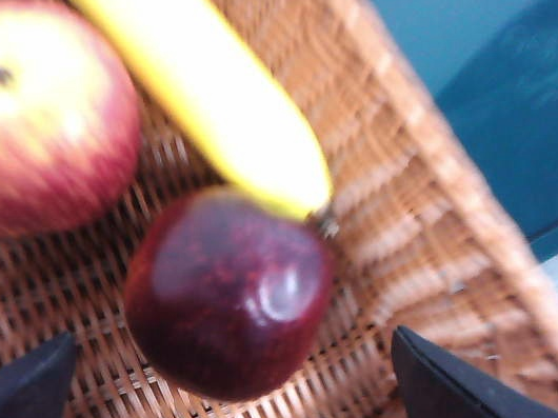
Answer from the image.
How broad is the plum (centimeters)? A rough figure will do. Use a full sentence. From the image, the width of the plum is estimated at 6 centimeters.
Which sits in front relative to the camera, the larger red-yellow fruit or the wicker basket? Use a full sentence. Between the larger red-yellow fruit and the wicker basket, the one that comes first in depth is the larger red-yellow fruit.
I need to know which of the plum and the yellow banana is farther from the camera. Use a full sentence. Measured from the camera, the farther of the plum and the yellow banana is the yellow banana.
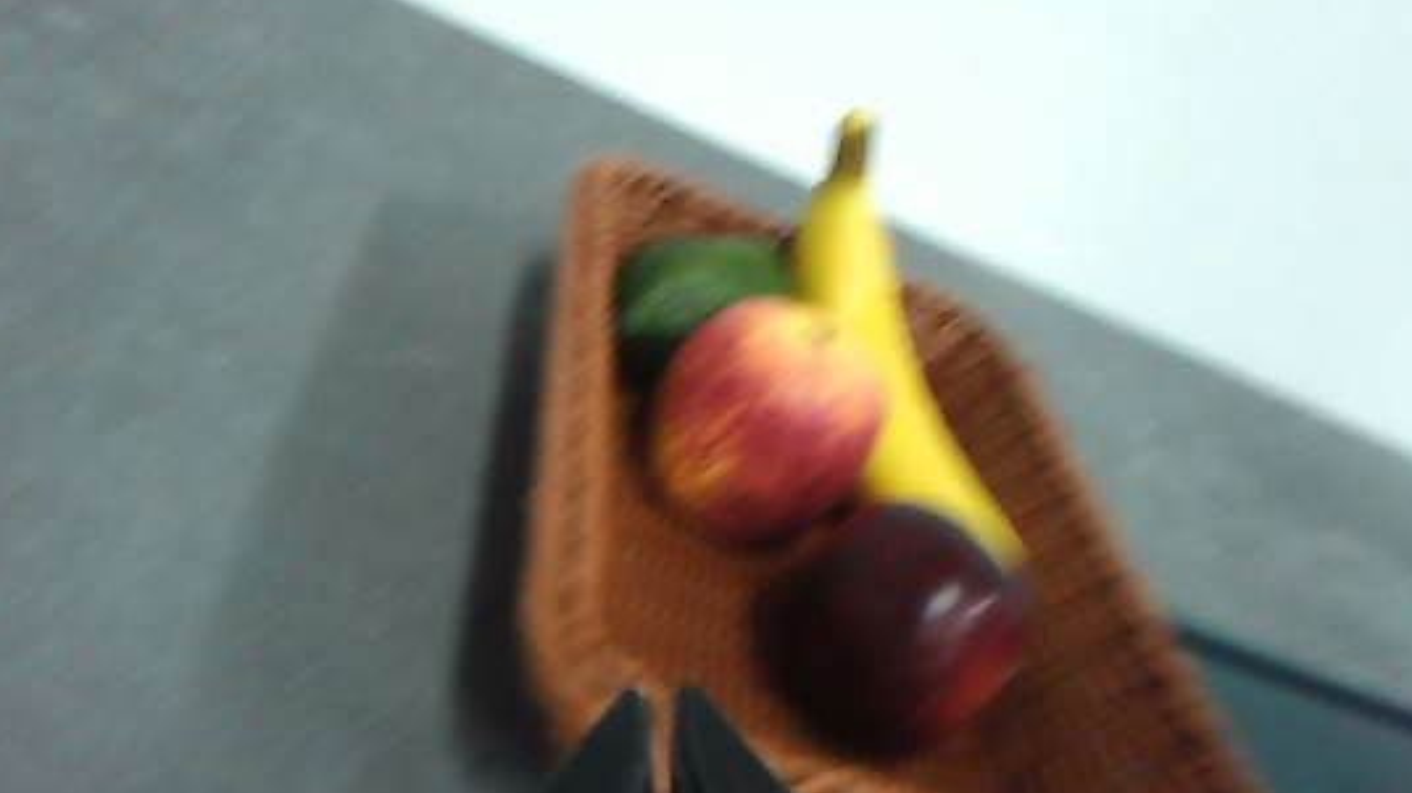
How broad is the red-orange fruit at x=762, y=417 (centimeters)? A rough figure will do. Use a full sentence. From the image, the width of the red-orange fruit at x=762, y=417 is estimated at 7 centimeters.
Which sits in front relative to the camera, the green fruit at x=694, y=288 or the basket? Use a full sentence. Between the green fruit at x=694, y=288 and the basket, the one that comes first in depth is the basket.
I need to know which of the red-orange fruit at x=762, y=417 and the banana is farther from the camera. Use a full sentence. Measured from the camera, the farther of the red-orange fruit at x=762, y=417 and the banana is the banana.
